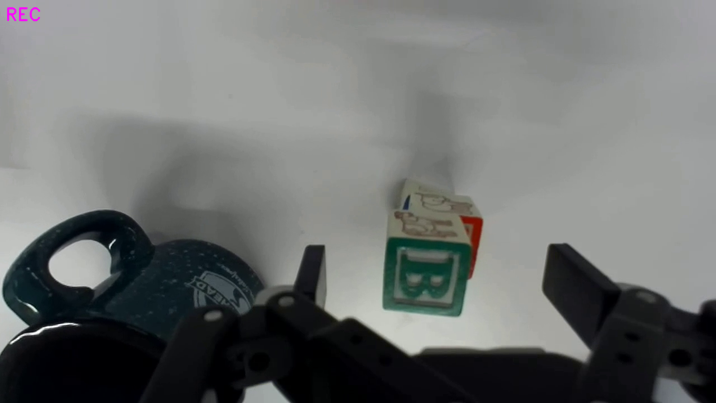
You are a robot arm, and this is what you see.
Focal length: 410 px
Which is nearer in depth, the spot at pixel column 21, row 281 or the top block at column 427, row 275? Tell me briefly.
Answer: Should be the top block at column 427, row 275.
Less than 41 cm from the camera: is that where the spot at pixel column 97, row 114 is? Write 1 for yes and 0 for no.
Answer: 1
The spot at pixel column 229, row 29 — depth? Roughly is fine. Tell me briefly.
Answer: Somewhere near 21 cm.
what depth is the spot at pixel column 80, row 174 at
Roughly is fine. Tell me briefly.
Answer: Close to 25 cm.
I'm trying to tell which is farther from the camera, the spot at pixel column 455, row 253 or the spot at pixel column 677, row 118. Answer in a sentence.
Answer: The spot at pixel column 677, row 118 sits farther back.
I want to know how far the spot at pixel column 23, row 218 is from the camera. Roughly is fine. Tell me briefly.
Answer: 26 cm, roughly.
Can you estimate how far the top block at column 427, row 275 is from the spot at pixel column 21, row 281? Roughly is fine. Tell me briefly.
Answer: Roughly 18 cm.
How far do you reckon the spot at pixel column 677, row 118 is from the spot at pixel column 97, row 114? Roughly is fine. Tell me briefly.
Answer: About 31 cm.
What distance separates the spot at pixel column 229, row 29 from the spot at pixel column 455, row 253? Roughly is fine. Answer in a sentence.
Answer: I get 16 cm.
